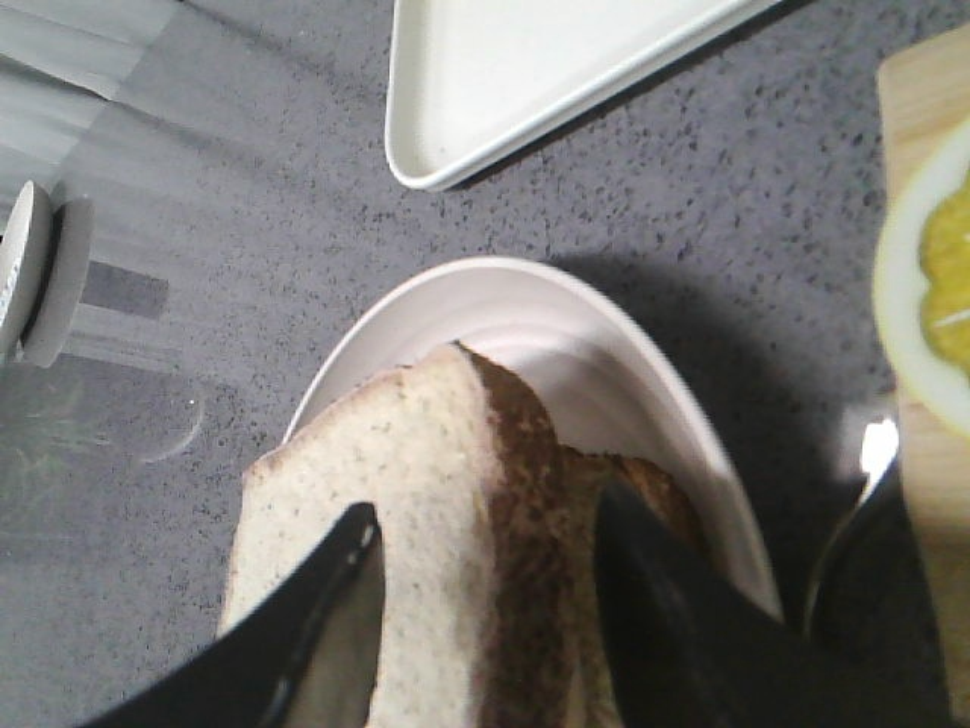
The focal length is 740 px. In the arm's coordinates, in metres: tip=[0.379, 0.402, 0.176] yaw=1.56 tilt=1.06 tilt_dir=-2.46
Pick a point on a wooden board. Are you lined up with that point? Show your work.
Wooden board: pixel (925, 82)
Going straight down, the gripper lands at: (544, 555)
Gap right in the image ≈ 0.060 m
Gap up in the image ≈ 0.074 m
Image right, in the arm's axes = (cos(yaw), sin(yaw)) = (cos(1.56), sin(1.56)) = (0.011, 1.000)
Image up, in the arm's axes = (-sin(yaw), cos(yaw)) = (-1.000, 0.011)
Move = gap right · image right + gap up · image up = 0.060 · (0.011, 1.000) + 0.074 · (-1.000, 0.011) = (-0.073, 0.061) m
New position = tip + move = (0.379, 0.402) + (-0.073, 0.061) = (0.306, 0.463) m
Length of the move = √((-0.073)² + 0.061²) = 0.095 m
Lined up (within 0.02 m)? 0.095 ≥ 0.02, so no
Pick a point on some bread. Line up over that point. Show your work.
Bread: pixel (443, 440)
Going straight down, the gripper lands at: (544, 555)
Gap right in the image ≈ -0.027 m
Gap up in the image ≈ 0.025 m
Image right, in the arm's axes = (cos(yaw), sin(yaw)) = (cos(1.56), sin(1.56)) = (0.011, 1.000)
Image up, in the arm's axes = (-sin(yaw), cos(yaw)) = (-1.000, 0.011)
Move = gap right · image right + gap up · image up = -0.027 · (0.011, 1.000) + 0.025 · (-1.000, 0.011) = (-0.025, -0.027) m
New position = tip + move = (0.379, 0.402) + (-0.025, -0.027) = (0.354, 0.375) m
Length of the move = √((-0.025)² + (-0.027)²) = 0.037 m
Lined up before moving (within 0.02 m)? 0.037 ≥ 0.02, so no
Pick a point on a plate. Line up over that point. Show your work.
Plate: pixel (611, 393)
Going straight down, the gripper lands at: (544, 555)
Gap right in the image ≈ -0.017 m, ignoring height (the point only appears right of the landing spot because of the viewpoint)
Gap up in the image ≈ 0.040 m
Image right, in the arm's axes = (cos(yaw), sin(yaw)) = (cos(1.56), sin(1.56)) = (0.011, 1.000)
Image up, in the arm's axes = (-sin(yaw), cos(yaw)) = (-1.000, 0.011)
Move = gap right · image right + gap up · image up = -0.017 · (0.011, 1.000) + 0.040 · (-1.000, 0.011) = (-0.040, -0.017) m
New position = tip + move = (0.379, 0.402) + (-0.040, -0.017) = (0.339, 0.385) m
Length of the move = √((-0.040)² + (-0.017)²) = 0.043 m
Lined up before moving (within 0.02 m)? 0.043 ≥ 0.02, so no
